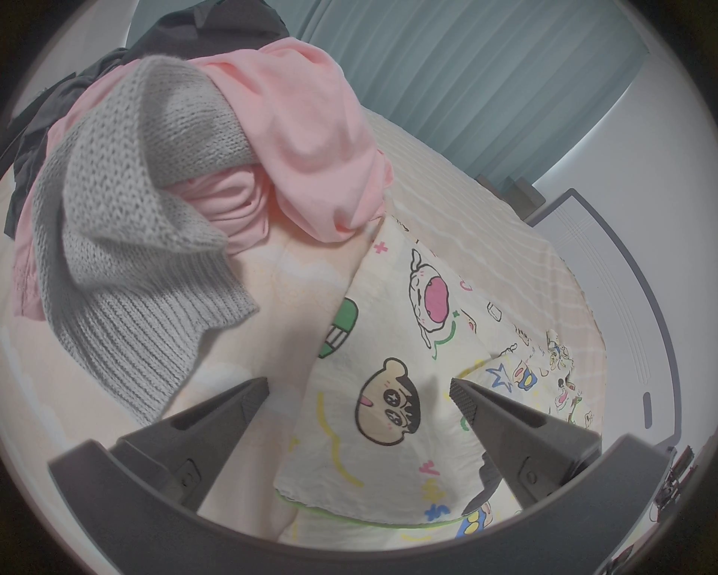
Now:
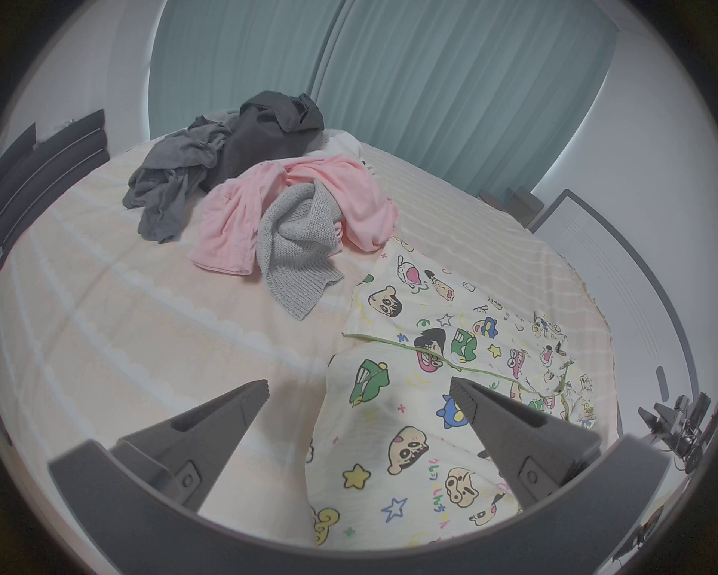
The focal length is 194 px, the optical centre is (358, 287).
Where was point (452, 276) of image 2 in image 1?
[473, 294]
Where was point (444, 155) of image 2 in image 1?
[444, 130]
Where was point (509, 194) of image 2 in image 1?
[508, 183]
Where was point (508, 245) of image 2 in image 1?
[514, 241]
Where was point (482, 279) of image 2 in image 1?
[500, 291]
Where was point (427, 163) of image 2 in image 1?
[425, 137]
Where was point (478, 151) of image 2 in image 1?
[483, 132]
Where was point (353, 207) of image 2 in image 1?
[286, 134]
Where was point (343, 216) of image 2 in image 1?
[252, 154]
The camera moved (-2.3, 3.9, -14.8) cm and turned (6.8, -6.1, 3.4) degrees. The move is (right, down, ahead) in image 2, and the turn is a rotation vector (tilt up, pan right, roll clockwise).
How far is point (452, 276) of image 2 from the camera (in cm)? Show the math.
In image 1: (473, 294)
Lens distortion: too large to triangulate
Depth by eye ≈ 31.9 cm
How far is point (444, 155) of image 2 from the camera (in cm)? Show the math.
In image 1: (444, 130)
Lens distortion: too large to triangulate
Depth by eye ≈ 110.1 cm
